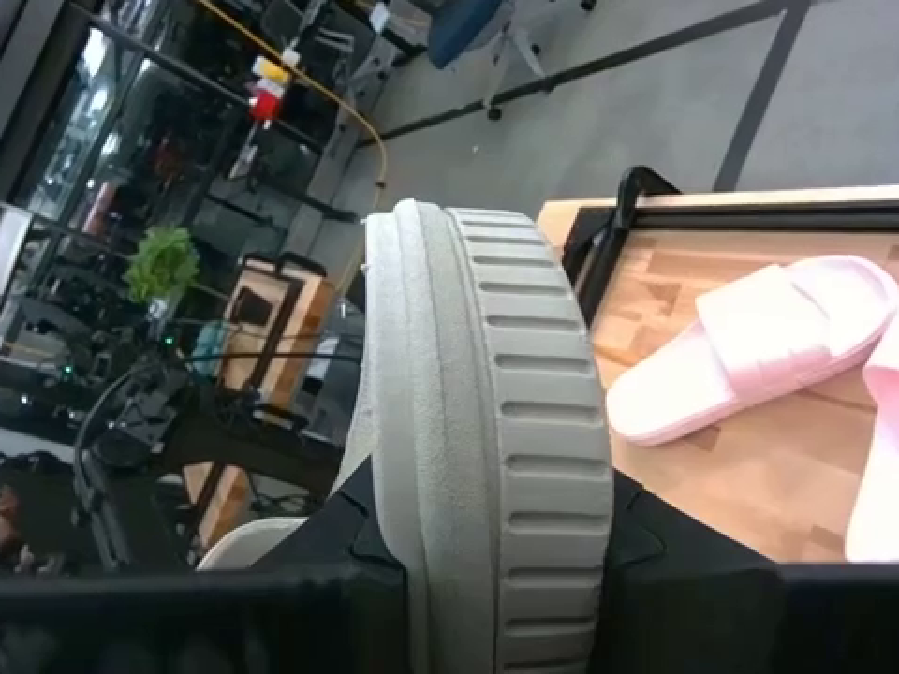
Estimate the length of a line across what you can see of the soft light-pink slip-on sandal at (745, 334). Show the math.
Physical size ≈ 9.7 cm
Edge pixels: (726, 285), (771, 398)
Apparent size = √((771 − 726)² + (398 − 285)²) = 122 px
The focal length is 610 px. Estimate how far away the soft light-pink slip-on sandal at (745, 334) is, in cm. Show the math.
Distance = focal length × physical size / apparent size = 610 × 9.7 / 122 = 48.5 cm
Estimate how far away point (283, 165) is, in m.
4.835
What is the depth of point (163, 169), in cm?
446.6
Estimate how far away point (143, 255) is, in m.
1.755
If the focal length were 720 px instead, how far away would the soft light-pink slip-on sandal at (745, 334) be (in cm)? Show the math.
Distance = focal length × physical size / apparent size = 720 × 9.7 / 122 = 57.2 cm
